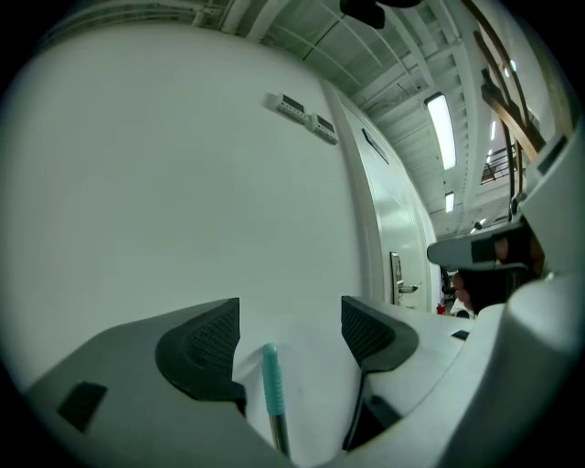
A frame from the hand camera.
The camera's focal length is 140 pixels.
Point (167, 204) has a depth from the camera of 0.12 m.
Point (380, 128) has a depth from the camera of 1.33 m.
Point (353, 154) appears at a camera distance of 0.40 m.
